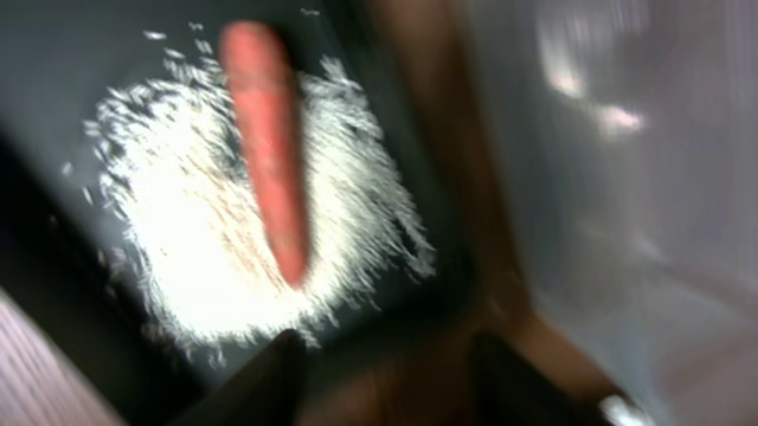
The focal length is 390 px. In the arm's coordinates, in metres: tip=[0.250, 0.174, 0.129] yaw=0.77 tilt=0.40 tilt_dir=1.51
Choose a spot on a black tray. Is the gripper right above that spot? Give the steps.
Black tray: pixel (75, 51)
Spot straight below the gripper: (312, 232)
Gap right in the picture ≈ -0.106 m
Gap up in the picture ≈ 0.090 m
Picture right, in the arm's axes = (cos(yaw), sin(yaw)) = (cos(0.77), sin(0.77)) = (0.718, 0.696)
Picture up, in the arm's axes = (-sin(yaw), cos(yaw)) = (-0.696, 0.718)
Move = gap right · picture right + gap up · picture up = -0.106 · (0.718, 0.696) + 0.090 · (-0.696, 0.718) = (-0.139, -0.009) m
New position = tip + move = (0.250, 0.174) + (-0.139, -0.009) = (0.111, 0.165) m
Distance to move = √((-0.139)² + (-0.009)²) = 0.139 m
Lined up (within 0.02 m)? 0.139 ≥ 0.02, so no
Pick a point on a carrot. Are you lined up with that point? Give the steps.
Carrot: pixel (254, 55)
Spot straight below the gripper: (312, 232)
Gap right in the picture ≈ -0.027 m
Gap up in the picture ≈ 0.087 m
Picture right, in the arm's axes = (cos(yaw), sin(yaw)) = (cos(0.77), sin(0.77)) = (0.718, 0.696)
Picture up, in the arm's axes = (-sin(yaw), cos(yaw)) = (-0.696, 0.718)
Move = gap right · picture right + gap up · picture up = -0.027 · (0.718, 0.696) + 0.087 · (-0.696, 0.718) = (-0.080, 0.044) m
New position = tip + move = (0.250, 0.174) + (-0.080, 0.044) = (0.170, 0.218) m
Distance to move = √((-0.080)² + 0.044²) = 0.091 m
Lined up (within 0.02 m)? 0.091 ≥ 0.02, so no
